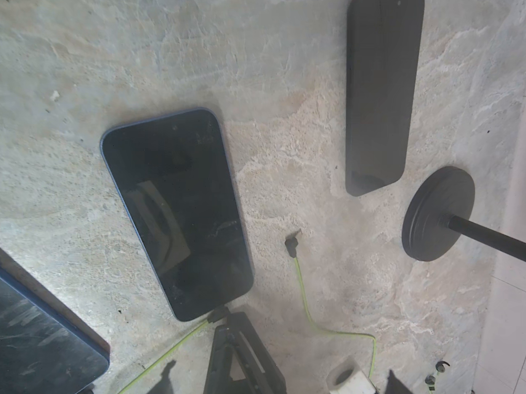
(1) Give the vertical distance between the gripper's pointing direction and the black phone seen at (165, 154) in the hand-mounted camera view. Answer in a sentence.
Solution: To line the gripper up with the black phone seen at (165, 154) in its own frame, it must move 4.5cm up.
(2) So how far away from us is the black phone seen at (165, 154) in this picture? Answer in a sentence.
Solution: From where the picture was taken, the black phone seen at (165, 154) is about 17.6cm away.
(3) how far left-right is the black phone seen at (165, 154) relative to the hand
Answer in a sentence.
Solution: The left/right gap between the gripper fingers and the black phone seen at (165, 154) measures 7.4cm left.
